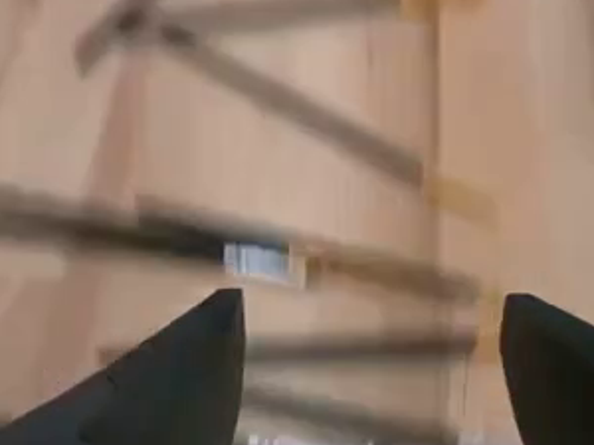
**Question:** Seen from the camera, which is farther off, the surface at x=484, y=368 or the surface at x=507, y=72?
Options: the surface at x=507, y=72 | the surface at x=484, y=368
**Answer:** the surface at x=507, y=72

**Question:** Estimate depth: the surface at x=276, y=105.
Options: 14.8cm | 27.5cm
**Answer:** 27.5cm

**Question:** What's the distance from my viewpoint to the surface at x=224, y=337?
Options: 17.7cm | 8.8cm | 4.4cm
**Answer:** 8.8cm

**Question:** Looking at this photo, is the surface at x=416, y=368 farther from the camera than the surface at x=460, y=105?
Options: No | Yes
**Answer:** No

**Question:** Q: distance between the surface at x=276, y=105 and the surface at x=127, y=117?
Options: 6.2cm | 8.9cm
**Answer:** 6.2cm

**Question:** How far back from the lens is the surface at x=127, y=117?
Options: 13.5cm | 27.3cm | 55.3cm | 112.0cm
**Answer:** 27.3cm

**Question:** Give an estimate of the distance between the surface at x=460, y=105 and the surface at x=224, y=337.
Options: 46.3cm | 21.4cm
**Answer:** 21.4cm

